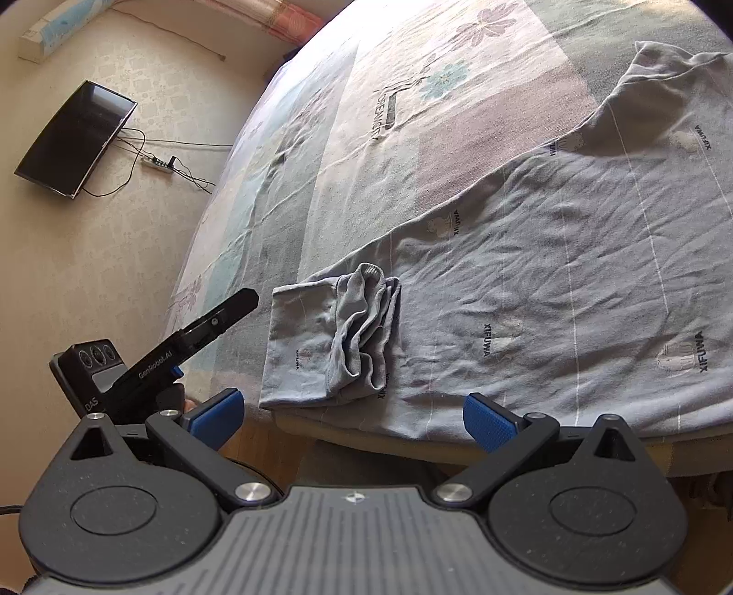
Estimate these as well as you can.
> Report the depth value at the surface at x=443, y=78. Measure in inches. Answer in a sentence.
Seen from the camera, the surface at x=443, y=78 lies at a depth of 12.0 inches.
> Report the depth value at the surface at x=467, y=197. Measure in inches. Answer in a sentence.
Seen from the camera, the surface at x=467, y=197 lies at a depth of 8.5 inches.
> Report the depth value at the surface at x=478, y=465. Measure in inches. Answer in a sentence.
Seen from the camera, the surface at x=478, y=465 lies at a depth of 2.6 inches.
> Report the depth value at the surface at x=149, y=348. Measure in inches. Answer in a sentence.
Seen from the camera, the surface at x=149, y=348 lies at a depth of 58.5 inches.
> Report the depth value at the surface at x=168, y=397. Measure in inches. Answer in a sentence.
Seen from the camera, the surface at x=168, y=397 lies at a depth of 9.7 inches.
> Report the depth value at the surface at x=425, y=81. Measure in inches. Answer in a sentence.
Seen from the camera, the surface at x=425, y=81 lies at a depth of 13.0 inches.
